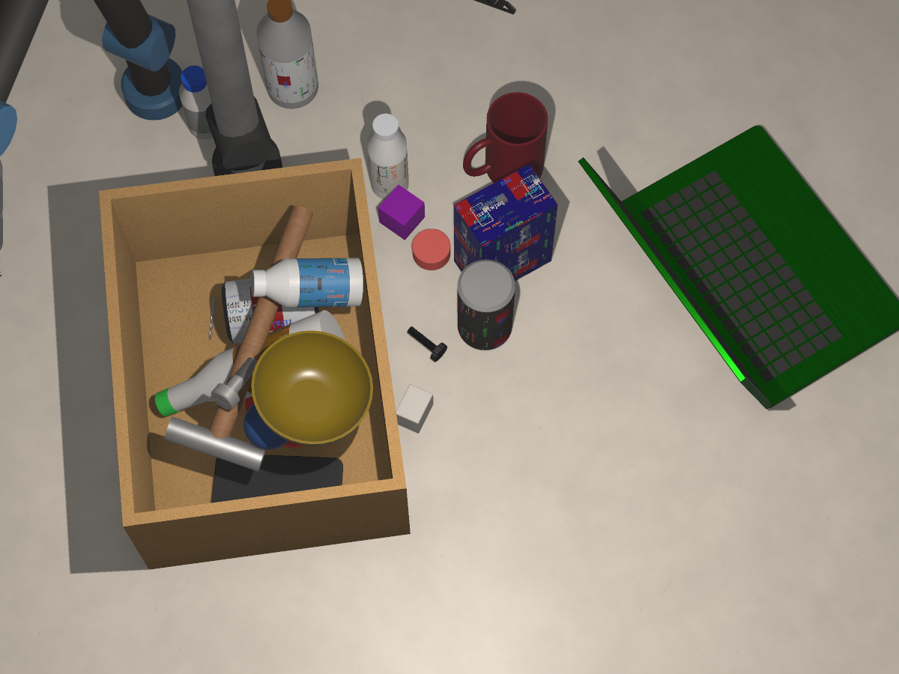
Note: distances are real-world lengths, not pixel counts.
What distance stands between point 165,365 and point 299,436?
10.13 inches

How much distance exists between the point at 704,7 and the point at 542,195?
0.45 meters

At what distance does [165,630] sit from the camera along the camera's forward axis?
1984 mm

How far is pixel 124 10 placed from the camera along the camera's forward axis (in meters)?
2.01

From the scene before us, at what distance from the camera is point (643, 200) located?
2.18m

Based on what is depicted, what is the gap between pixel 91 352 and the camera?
2.12 metres

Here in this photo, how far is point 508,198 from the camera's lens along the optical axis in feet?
6.63

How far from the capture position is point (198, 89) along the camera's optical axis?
2.13 metres

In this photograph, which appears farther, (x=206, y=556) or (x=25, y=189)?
(x=25, y=189)

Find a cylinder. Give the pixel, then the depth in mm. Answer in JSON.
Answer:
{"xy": [431, 249], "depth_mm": 2141}

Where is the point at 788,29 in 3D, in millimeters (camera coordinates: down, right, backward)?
(-398, 438, -2286)

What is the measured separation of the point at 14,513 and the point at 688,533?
775mm

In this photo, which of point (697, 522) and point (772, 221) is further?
point (772, 221)

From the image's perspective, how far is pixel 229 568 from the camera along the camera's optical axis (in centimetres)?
201.2

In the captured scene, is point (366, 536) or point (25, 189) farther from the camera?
point (25, 189)

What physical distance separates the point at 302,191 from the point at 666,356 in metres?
0.47

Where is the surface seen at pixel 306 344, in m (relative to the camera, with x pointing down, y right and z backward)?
(0.009, -0.158, -1.957)

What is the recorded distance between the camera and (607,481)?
205.0 cm

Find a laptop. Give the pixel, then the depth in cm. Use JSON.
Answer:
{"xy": [760, 265], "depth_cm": 214.2}
